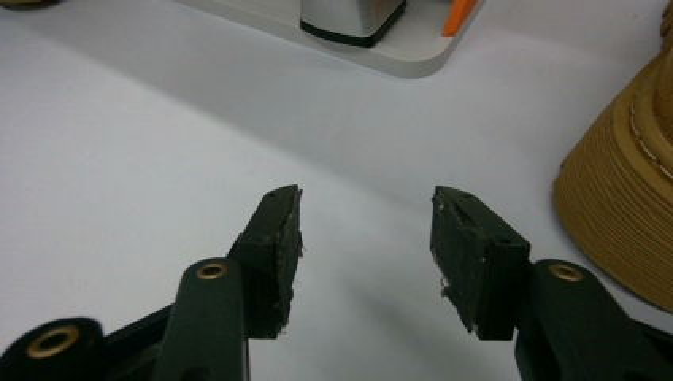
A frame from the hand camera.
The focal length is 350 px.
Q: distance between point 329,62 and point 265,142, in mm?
About 68 millimetres apart.
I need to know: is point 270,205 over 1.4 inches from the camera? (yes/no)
Yes
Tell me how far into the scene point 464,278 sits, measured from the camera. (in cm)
It's roughly 8 centimetres from the lens.
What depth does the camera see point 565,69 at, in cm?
I'd say 19 centimetres.
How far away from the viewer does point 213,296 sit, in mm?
Around 61 millimetres.
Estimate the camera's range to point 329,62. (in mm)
Depth: 210 millimetres.
